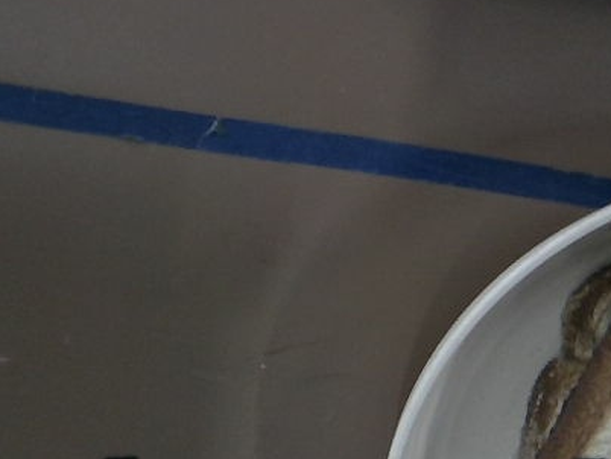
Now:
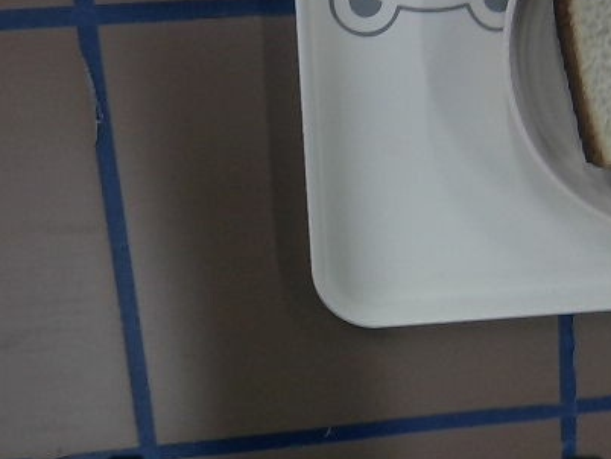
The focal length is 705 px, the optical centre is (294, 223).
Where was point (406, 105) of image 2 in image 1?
out of view
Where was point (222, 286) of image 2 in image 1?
out of view
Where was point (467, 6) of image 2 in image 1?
out of view
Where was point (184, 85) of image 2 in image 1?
out of view
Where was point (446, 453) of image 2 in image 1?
[415, 245]
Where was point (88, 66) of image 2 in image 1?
out of view
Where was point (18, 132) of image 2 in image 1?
out of view
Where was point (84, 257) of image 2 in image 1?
out of view
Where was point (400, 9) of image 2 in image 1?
out of view
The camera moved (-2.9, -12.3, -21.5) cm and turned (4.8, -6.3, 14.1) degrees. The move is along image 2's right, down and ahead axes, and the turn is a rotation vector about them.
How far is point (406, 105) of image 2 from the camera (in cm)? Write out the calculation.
Match in image 1: out of view, so can't triangulate
Estimated depth ≈ 37.5 cm
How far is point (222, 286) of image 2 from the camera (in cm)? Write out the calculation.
Match in image 1: out of view, so can't triangulate
Estimated depth ≈ 38.8 cm
